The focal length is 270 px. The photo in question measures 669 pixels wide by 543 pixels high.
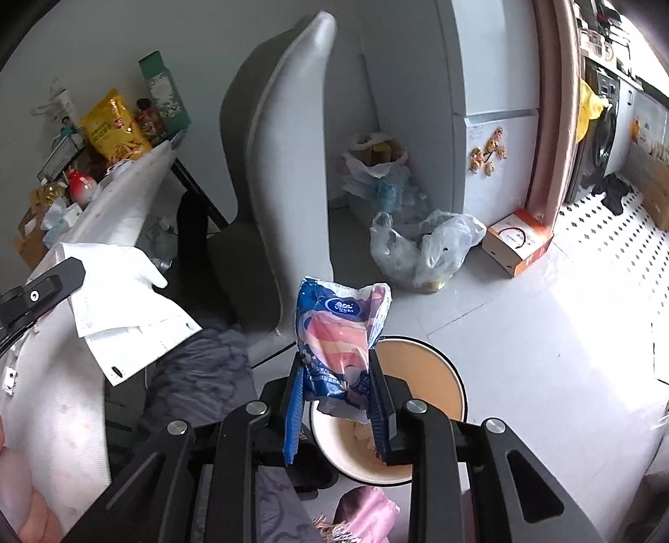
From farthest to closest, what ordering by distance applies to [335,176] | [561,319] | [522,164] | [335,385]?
1. [335,176]
2. [522,164]
3. [561,319]
4. [335,385]

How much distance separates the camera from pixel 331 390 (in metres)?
0.097

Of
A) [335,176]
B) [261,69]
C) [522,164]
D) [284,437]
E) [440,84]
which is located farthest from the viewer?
[335,176]

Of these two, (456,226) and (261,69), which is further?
(456,226)

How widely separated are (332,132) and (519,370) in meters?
1.131

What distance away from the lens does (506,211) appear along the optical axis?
91.1 cm

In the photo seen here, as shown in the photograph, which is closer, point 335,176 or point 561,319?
point 561,319

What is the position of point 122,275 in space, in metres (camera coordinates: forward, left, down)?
(0.137, 0.141, 0.000)

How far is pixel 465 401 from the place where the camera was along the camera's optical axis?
31.4 centimetres

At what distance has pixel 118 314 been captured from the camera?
0.404 feet

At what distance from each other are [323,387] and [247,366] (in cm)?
32.9

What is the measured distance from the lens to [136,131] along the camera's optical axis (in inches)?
23.18

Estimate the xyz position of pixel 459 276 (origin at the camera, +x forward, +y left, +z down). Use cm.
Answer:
(92.6, -47.1, 1.3)

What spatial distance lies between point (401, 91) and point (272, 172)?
0.787 metres

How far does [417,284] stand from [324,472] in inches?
26.35

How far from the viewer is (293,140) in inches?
10.38

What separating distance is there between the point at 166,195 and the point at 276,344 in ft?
3.150

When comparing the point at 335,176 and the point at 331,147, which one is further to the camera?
the point at 335,176

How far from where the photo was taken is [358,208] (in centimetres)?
115.1

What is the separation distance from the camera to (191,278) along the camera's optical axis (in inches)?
20.03

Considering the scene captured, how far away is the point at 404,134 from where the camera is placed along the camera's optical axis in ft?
2.953

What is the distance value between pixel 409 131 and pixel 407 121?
0.040 metres

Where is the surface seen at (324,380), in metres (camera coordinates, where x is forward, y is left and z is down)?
(0.099, 0.004, 0.043)
